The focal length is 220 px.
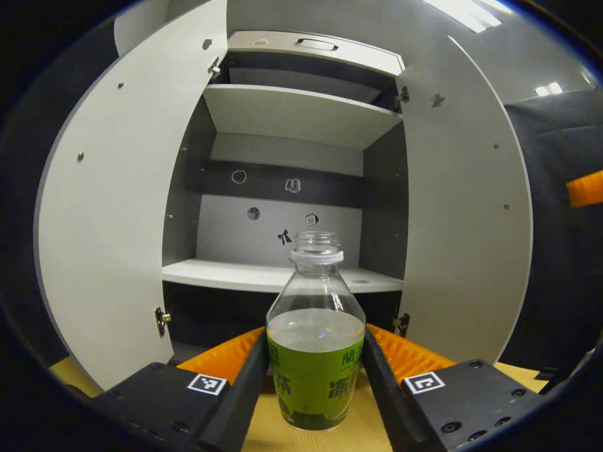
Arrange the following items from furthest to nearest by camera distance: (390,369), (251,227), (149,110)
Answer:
1. (251,227)
2. (149,110)
3. (390,369)

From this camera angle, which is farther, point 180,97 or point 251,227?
point 251,227

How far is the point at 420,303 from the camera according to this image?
12.96 inches

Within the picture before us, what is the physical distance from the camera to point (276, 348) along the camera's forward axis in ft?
0.352

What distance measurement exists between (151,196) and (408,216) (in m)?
0.478

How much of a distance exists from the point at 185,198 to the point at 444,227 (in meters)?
0.541

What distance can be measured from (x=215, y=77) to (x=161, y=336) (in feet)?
2.062

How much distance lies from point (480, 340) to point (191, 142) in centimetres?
67.5

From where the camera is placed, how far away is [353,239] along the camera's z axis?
682mm

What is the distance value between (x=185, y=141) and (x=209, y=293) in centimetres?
44.6

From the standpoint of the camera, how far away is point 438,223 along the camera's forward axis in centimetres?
31.7

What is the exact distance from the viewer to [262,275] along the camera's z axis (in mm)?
437

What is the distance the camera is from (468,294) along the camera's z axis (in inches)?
8.98

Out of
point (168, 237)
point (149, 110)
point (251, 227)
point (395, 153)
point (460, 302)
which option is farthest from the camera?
point (251, 227)

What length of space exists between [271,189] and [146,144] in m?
0.433

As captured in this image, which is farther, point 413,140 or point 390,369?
point 413,140

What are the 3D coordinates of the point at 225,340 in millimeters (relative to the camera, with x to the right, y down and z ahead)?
(-184, 303, 432)

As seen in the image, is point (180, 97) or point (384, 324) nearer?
point (180, 97)

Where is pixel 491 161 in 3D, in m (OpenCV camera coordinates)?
(0.257, -0.100, 0.204)

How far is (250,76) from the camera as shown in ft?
1.648

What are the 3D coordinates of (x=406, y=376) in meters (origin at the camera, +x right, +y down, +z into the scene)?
(0.047, 0.080, 0.070)

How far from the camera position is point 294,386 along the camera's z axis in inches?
4.02

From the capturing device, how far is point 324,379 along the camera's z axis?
0.321 feet
